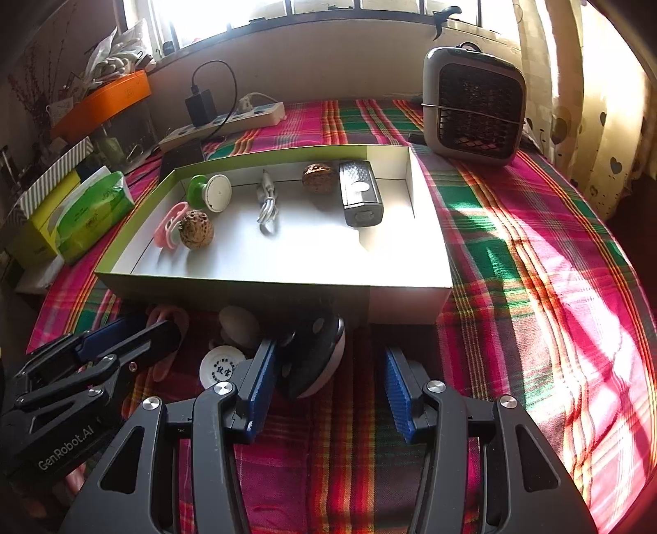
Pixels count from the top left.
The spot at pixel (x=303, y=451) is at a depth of 3.8 inches.
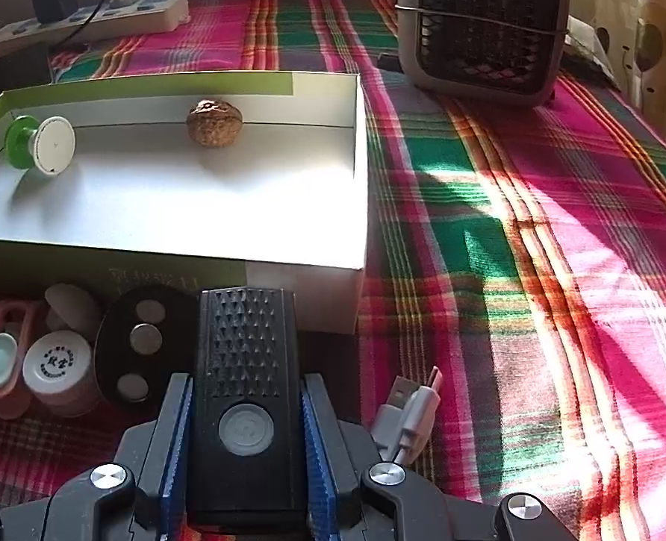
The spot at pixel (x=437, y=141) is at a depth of 10.5 inches.
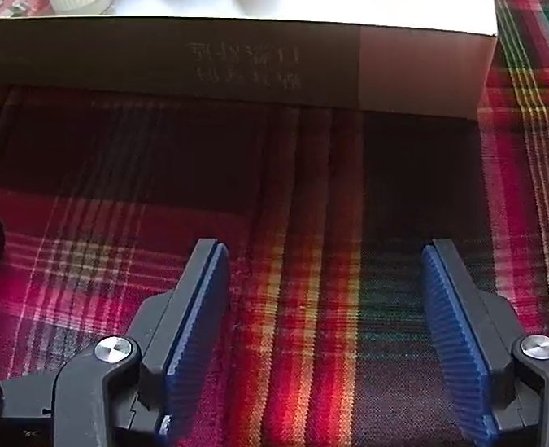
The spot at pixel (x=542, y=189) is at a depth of 5.3 inches.
